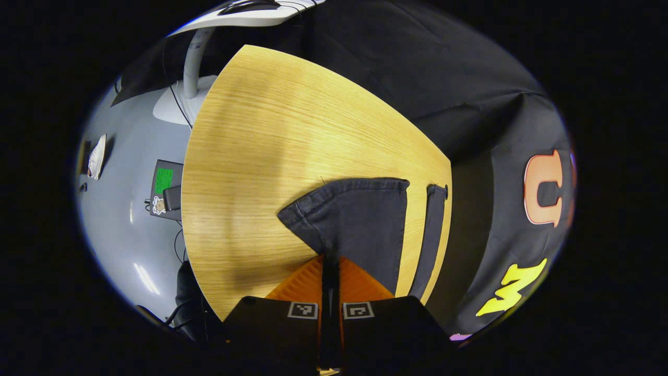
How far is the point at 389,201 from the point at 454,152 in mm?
673

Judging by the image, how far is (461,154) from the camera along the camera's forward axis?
0.581m

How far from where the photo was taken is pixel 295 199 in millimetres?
136

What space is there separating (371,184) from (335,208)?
5.9 cm

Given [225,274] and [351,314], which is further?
[225,274]

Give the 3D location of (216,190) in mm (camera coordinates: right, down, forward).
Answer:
(-80, -1, 95)

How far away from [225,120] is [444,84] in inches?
30.60

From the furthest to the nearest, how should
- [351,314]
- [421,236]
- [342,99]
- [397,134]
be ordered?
[421,236] → [397,134] → [342,99] → [351,314]

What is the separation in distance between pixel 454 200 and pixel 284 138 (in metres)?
0.767

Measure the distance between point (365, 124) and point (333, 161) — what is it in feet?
0.267

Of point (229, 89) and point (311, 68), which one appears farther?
point (311, 68)

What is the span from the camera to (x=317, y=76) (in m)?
0.146

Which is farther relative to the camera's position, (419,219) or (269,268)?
(419,219)

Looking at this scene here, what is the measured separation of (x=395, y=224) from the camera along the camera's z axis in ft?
0.754

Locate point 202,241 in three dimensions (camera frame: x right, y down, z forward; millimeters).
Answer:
(-92, 40, 86)

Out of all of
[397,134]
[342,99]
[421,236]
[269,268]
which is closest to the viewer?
[269,268]

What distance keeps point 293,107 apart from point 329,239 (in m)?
0.144

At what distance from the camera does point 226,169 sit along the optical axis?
3.93 inches

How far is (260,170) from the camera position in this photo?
0.117 m

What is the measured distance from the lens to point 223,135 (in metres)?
0.095

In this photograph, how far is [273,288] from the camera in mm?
119

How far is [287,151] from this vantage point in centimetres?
13.1

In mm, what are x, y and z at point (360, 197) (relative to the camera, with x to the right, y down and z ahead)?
(30, 7, 181)
